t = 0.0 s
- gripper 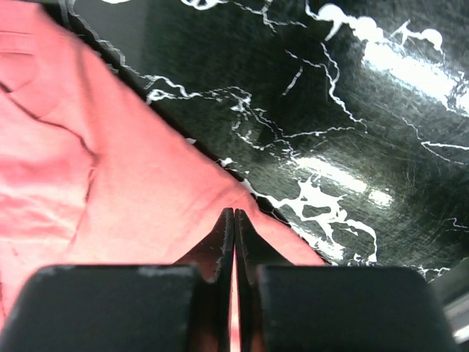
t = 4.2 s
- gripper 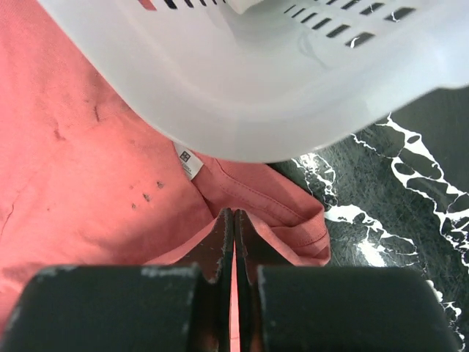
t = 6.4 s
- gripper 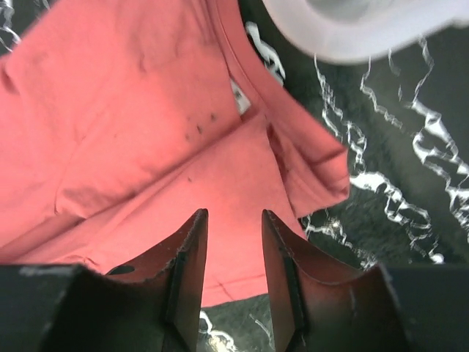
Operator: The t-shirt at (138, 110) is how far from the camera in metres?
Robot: Around 0.233 m.
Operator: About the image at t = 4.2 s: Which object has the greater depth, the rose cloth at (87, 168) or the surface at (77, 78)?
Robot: The rose cloth at (87, 168).
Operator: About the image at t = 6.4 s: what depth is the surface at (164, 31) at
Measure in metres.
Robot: Around 0.208 m.
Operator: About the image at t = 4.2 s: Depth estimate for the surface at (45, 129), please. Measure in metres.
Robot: Around 0.173 m.
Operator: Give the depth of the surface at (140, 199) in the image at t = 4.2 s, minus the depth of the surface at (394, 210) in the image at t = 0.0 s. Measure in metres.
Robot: 0.033 m.
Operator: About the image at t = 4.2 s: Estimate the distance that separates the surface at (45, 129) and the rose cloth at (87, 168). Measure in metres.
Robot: Around 0.033 m.
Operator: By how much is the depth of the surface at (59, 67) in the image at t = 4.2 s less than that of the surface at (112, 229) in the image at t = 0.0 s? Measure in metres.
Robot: 0.081 m.
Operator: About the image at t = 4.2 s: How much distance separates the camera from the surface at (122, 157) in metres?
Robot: Around 0.181 m.
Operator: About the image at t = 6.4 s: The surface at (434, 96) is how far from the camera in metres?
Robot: Around 0.211 m.
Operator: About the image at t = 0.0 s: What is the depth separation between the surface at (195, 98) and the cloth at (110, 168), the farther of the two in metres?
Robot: Around 0.042 m.
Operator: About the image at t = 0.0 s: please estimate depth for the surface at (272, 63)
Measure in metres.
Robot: Around 0.140 m.
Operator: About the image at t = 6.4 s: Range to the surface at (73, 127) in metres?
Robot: Around 0.245 m.
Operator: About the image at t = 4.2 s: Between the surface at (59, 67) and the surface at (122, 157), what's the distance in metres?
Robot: Around 0.059 m.
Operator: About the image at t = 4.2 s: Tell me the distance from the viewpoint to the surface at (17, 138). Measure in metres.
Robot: Around 0.177 m.
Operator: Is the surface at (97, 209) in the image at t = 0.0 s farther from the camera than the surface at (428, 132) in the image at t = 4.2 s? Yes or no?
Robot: Yes.
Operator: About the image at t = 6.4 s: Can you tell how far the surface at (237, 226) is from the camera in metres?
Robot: Around 0.253 m.
